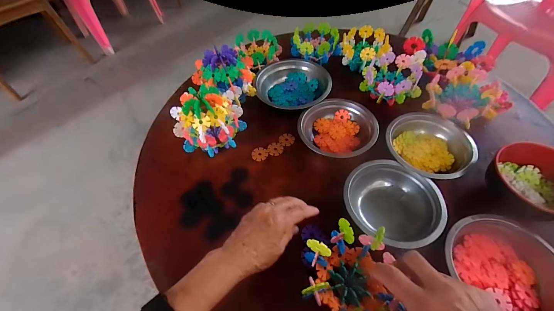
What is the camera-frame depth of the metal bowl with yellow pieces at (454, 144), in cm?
47.2
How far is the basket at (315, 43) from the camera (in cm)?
65.2
